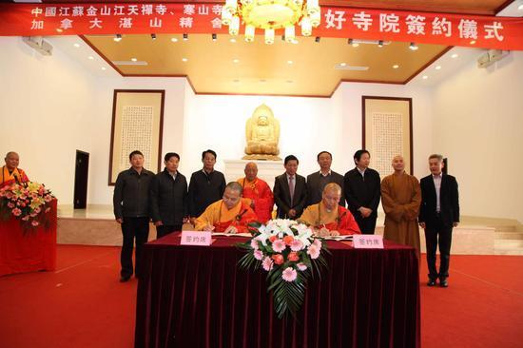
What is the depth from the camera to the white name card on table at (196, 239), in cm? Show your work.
Opposite edges: (180, 238), (213, 239)
Actual size parallel to the image plane ≈ 16.6 cm
Size in pixels = √((213 - 180)² + (239 - 238)²) = 33 px
Focal length ≈ 350 px
Distance from the camera = focal length × actual size / size in pixels = 350 × 16.6 / 33 = 176.1 cm
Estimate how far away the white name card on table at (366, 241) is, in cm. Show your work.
Opposite edges: (352, 241), (383, 241)
Actual size parallel to the image plane ≈ 16.0 cm
Size in pixels = 383 - 352 = 31 px
Distance from the camera = focal length × actual size / size in pixels = 350 × 16.0 / 31 = 180.6 cm
